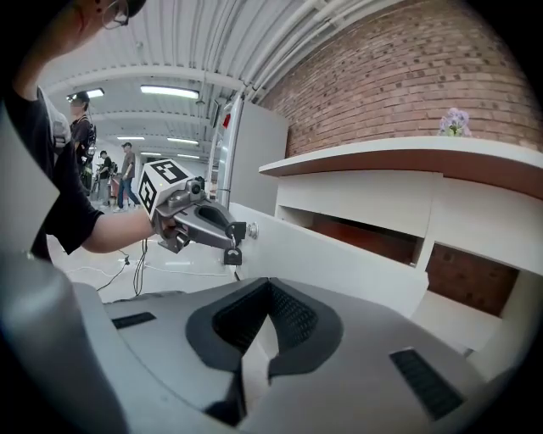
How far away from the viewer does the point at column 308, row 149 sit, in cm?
Looks like 105.0 centimeters.
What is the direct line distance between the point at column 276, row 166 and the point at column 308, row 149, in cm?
Just about 99.2 centimeters.
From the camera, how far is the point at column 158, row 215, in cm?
Maybe 15.5 centimeters.
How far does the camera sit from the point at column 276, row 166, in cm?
Estimated at 25.5 centimeters.
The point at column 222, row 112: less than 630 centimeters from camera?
yes
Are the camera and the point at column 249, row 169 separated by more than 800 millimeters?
yes
